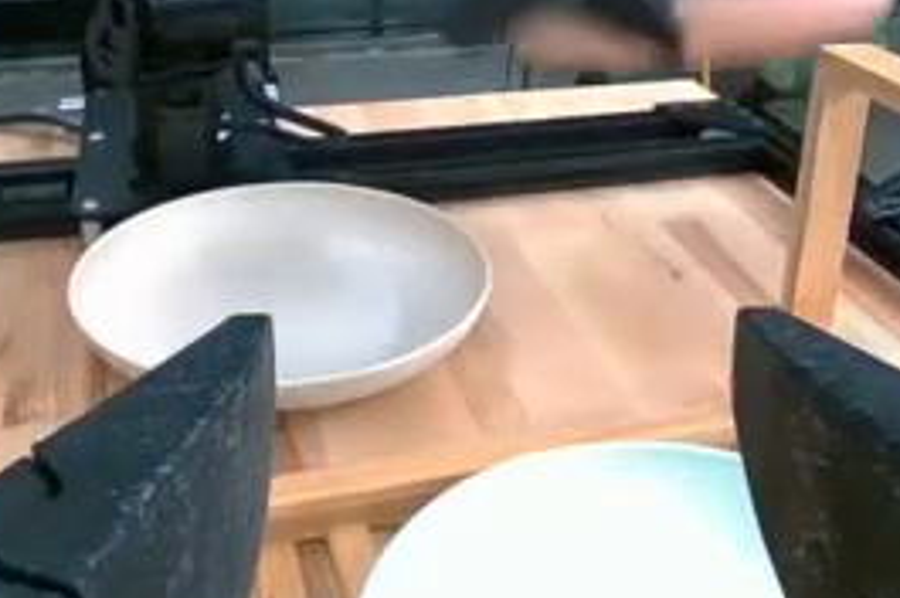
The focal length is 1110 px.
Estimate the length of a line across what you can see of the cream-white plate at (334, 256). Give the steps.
True size: about 18.9 cm
Edge pixels: (69, 297), (487, 297)
Size in pixels = 487 - 69 = 418 px
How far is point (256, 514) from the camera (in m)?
0.095
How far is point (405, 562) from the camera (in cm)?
34.5
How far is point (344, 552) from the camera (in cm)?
38.7
